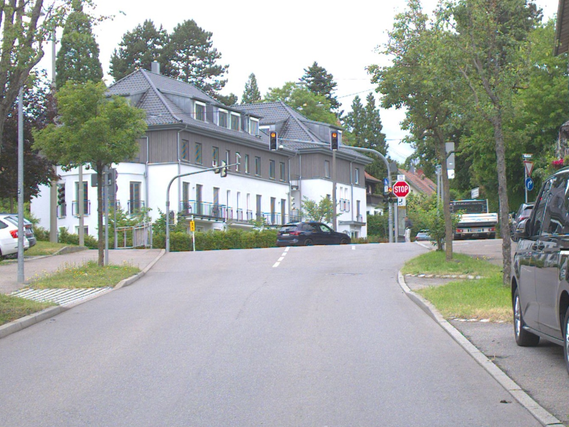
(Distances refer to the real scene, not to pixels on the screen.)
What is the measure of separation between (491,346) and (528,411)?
4.96 meters

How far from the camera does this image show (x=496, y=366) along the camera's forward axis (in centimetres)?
1410

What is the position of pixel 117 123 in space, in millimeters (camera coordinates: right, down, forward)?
(-3819, -2043, 33541)

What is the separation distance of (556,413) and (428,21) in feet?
77.1

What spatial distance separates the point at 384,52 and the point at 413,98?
1.58 meters

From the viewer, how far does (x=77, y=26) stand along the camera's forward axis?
71.0 feet

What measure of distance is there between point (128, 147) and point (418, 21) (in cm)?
734

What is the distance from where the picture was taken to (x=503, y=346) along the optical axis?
15.9m

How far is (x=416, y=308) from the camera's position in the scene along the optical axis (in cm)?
2221

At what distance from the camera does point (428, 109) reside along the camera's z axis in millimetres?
32770

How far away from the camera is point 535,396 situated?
38.9ft

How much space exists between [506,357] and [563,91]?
180 ft

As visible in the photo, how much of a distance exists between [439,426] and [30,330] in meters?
10.3

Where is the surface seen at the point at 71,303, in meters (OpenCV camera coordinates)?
(-3.68, 1.53, 25.31)

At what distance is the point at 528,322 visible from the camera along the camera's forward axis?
15.6 meters

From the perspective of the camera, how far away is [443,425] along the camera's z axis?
34.8 feet

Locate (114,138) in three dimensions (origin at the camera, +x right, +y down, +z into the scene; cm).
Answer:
(-387, -169, 3328)

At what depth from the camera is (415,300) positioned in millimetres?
24349
